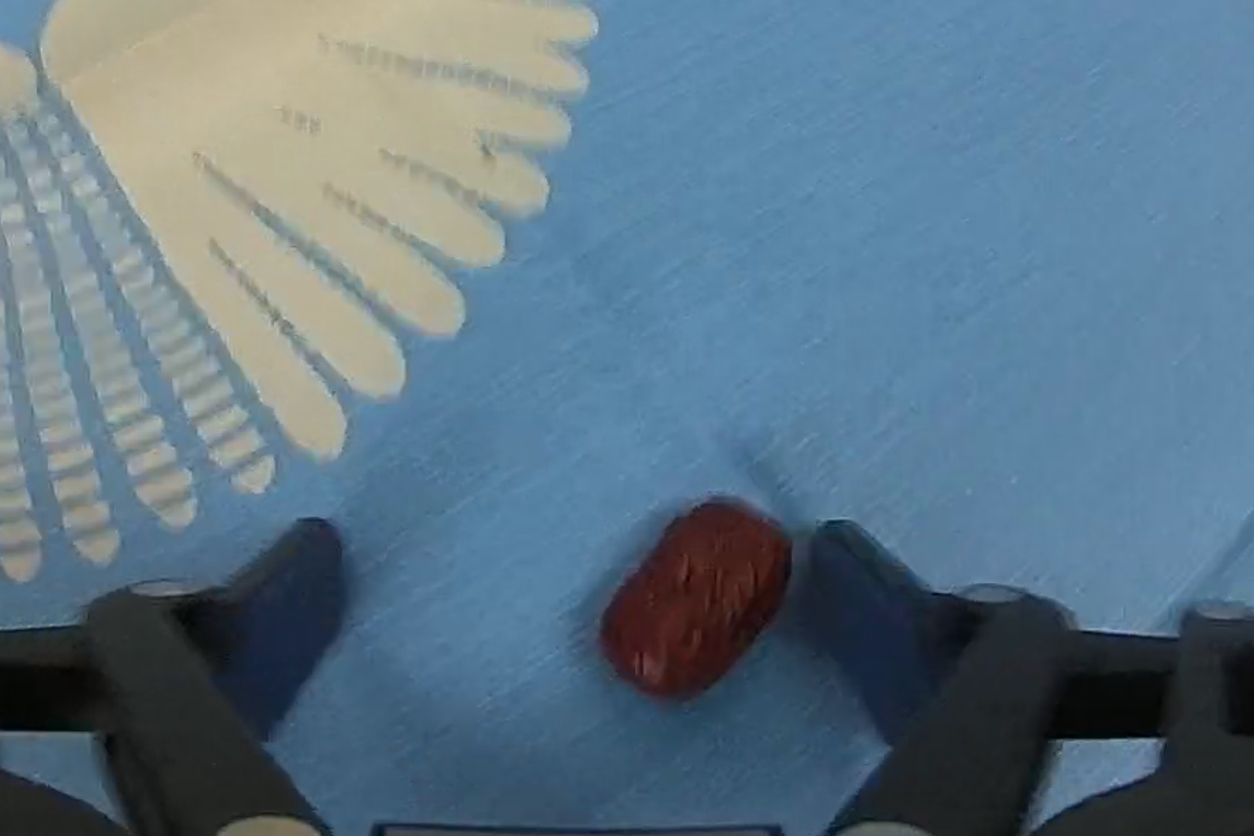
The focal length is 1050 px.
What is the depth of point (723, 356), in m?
0.158
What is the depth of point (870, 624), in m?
0.114
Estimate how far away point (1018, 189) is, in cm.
17.4
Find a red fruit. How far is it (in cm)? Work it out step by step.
Pixel: (702, 593)
Edge pixels: (631, 683), (763, 517)
Apparent span = √((763 − 631)² + (683 − 517)²) = 212 px
Real span ≈ 2.7 cm
Depth = focal length × real span / apparent span = 1050 × 2.7 / 212 = 13.4 cm
